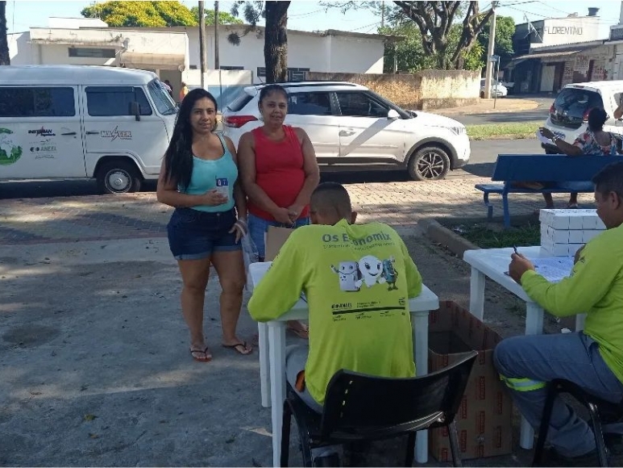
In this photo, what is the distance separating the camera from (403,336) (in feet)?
8.60

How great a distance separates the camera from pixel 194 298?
4349 millimetres

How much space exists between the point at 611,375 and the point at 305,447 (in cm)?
130

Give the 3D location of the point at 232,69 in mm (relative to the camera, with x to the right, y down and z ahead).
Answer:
(-4446, -9231, 36455)

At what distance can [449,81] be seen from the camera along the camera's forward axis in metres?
32.6

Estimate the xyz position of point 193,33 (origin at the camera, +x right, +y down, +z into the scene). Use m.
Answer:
(-6.87, -11.62, 37.57)

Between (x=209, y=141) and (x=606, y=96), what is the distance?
33.9 ft

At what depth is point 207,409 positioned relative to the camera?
12.4 ft

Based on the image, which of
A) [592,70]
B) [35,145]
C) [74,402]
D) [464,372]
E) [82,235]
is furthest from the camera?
[592,70]

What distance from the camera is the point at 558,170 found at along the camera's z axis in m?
7.74

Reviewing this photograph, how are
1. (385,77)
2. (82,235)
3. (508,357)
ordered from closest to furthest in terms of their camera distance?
(508,357) → (82,235) → (385,77)

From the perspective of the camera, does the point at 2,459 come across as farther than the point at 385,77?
No

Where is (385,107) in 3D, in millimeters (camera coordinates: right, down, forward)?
(1316, -2239, 11504)

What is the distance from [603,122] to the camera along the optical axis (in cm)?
821

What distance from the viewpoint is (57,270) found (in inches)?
256

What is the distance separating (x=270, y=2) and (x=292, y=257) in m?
13.5

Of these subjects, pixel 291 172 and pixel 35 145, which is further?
pixel 35 145

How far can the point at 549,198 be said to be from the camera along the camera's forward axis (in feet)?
27.1

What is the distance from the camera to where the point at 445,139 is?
11.5 m

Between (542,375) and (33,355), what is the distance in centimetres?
340

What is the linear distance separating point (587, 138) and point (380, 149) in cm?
403

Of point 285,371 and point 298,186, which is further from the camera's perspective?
point 298,186

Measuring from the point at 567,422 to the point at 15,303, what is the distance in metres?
4.53
